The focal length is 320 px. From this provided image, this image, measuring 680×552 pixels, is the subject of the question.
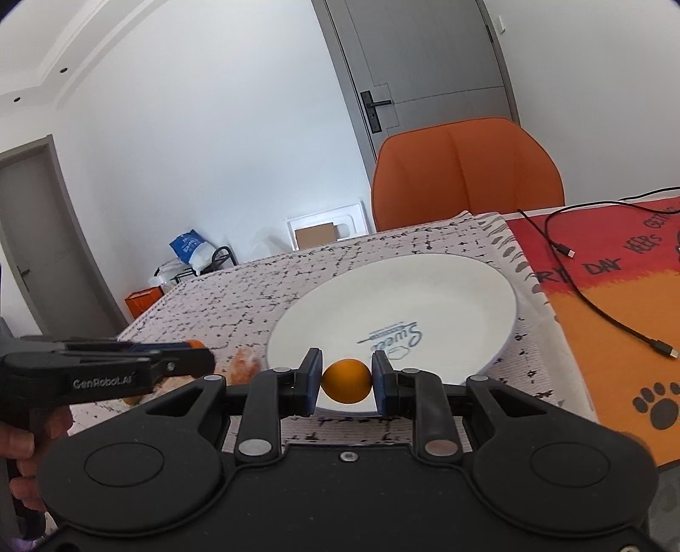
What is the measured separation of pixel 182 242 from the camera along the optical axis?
6.162ft

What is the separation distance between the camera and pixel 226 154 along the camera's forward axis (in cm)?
174.5

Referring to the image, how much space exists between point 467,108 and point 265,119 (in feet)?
3.661

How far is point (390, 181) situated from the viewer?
2.330 ft

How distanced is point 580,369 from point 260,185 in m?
1.886

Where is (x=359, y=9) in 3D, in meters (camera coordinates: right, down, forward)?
(0.054, -1.439, 1.224)

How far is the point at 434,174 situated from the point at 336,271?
17.28 inches

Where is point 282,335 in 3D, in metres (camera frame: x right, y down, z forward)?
(-0.059, 0.049, 0.274)

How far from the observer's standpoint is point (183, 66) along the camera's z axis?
1.488m

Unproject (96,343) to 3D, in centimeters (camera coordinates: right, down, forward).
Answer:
(-18.6, 4.7, 17.5)

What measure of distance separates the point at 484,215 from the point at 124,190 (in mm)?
2547

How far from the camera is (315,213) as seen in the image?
1.820 metres

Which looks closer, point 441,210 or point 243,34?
point 441,210

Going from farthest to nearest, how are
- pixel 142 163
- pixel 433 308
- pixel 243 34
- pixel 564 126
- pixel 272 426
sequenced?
pixel 142 163, pixel 243 34, pixel 564 126, pixel 433 308, pixel 272 426

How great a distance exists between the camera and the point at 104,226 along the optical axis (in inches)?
84.98

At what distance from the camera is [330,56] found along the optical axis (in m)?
1.387

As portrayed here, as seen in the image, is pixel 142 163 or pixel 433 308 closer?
pixel 433 308

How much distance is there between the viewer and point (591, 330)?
206 mm

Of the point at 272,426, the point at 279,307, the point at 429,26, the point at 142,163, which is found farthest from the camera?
the point at 142,163

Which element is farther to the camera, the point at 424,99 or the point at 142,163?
the point at 142,163

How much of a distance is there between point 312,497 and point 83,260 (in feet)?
10.010

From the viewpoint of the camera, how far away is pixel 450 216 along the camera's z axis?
29.12 inches

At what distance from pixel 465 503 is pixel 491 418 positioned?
0.028 meters
